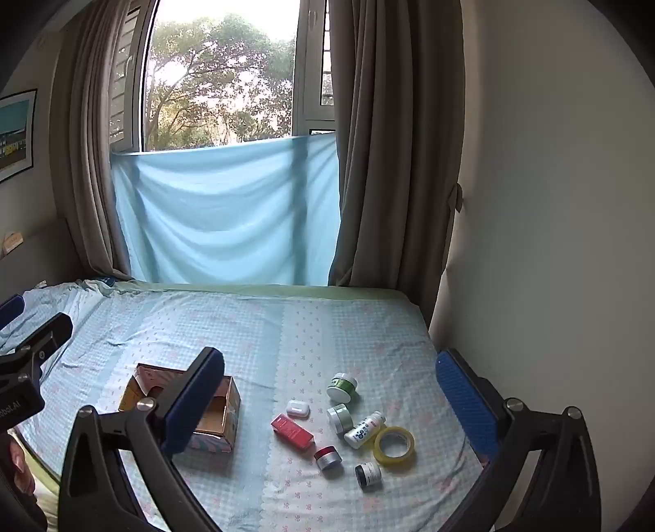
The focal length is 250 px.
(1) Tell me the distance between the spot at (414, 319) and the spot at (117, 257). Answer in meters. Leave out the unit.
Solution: 1.597
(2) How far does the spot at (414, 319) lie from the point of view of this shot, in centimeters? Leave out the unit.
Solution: 92.5
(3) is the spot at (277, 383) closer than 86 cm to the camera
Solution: Yes
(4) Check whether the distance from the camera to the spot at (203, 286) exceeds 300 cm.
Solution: No
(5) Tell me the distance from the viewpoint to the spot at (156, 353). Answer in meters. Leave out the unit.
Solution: 0.702
